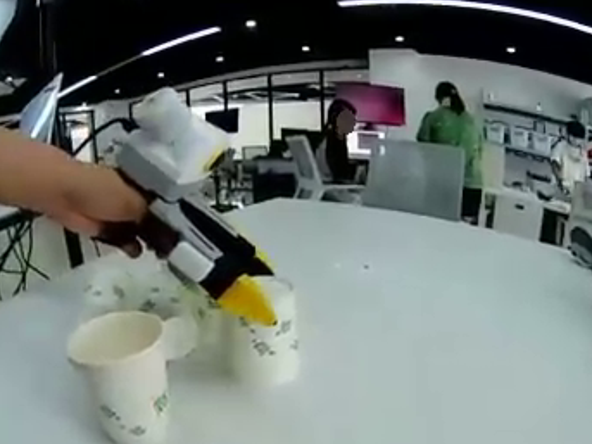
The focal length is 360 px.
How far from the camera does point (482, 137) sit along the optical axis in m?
2.225

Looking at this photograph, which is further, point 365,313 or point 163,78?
point 163,78

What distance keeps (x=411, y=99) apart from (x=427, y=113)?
2522mm

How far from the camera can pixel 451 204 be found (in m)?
1.498

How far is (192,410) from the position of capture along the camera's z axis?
0.870 feet

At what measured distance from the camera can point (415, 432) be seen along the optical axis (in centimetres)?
24.5

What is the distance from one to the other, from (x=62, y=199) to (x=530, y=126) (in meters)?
5.202

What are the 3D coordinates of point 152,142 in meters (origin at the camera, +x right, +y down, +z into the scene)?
(-0.105, -0.065, 0.258)

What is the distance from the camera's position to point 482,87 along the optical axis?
4218mm

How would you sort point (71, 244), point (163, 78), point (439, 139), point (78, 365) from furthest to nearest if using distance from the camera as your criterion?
1. point (163, 78)
2. point (439, 139)
3. point (71, 244)
4. point (78, 365)

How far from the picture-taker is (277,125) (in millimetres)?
5539

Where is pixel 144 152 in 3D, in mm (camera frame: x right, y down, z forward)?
(-111, -57, 256)

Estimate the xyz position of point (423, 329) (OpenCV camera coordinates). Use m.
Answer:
(0.160, 0.123, 0.416)

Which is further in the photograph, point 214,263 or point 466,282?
point 466,282

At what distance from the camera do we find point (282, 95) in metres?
5.487

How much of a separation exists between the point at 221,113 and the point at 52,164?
4352 mm

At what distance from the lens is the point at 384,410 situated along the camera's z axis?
27.3 centimetres

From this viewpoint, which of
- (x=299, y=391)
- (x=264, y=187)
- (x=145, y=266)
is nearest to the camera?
(x=299, y=391)

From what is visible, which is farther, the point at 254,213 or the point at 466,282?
the point at 254,213

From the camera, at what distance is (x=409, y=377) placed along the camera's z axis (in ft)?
1.046

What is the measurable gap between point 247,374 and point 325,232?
1.930 feet

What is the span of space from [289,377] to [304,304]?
16.7 centimetres

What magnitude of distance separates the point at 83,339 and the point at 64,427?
0.305 feet
